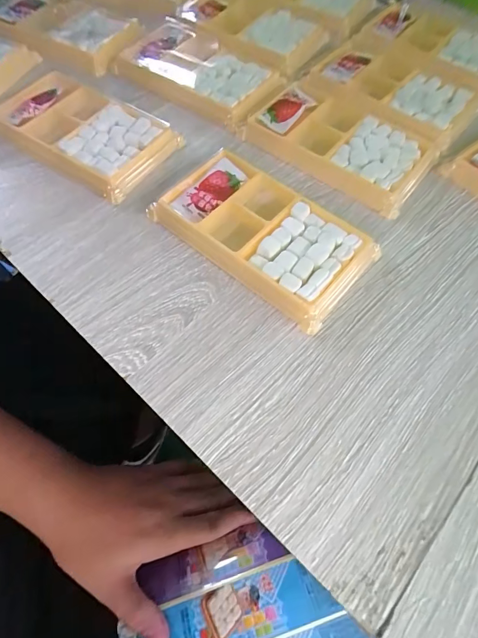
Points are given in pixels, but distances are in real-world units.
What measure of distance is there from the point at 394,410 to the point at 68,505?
0.239 m

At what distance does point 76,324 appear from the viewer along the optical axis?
0.689 feet

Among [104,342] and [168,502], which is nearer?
[104,342]

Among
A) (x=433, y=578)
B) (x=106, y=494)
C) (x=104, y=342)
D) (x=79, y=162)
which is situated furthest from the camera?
(x=106, y=494)

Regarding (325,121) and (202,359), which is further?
(325,121)

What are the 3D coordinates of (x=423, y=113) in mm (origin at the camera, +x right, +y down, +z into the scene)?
(146, -162, 284)

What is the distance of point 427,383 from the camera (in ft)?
0.649

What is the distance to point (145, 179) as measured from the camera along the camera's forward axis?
10.39 inches

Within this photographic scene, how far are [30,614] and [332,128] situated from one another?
0.427 m

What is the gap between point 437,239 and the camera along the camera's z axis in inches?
9.56

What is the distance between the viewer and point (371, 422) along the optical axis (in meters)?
0.188

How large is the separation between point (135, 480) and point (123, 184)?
0.232m

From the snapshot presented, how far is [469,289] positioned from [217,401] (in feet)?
0.562

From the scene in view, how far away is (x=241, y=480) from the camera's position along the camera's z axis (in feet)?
0.574

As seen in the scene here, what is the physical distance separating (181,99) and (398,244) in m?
0.207

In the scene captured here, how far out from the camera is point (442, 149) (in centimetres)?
27.2

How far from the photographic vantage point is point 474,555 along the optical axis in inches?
6.36

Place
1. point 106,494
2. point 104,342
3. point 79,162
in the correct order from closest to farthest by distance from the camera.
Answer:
point 104,342
point 79,162
point 106,494

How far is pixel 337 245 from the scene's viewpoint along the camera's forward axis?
22.7 cm

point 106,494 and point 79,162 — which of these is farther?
point 106,494

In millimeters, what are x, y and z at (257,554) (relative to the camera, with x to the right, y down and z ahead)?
(14, 173, 264)

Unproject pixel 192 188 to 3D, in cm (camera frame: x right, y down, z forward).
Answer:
(-3.2, -8.9, 24.5)

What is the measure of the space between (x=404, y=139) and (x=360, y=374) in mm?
188
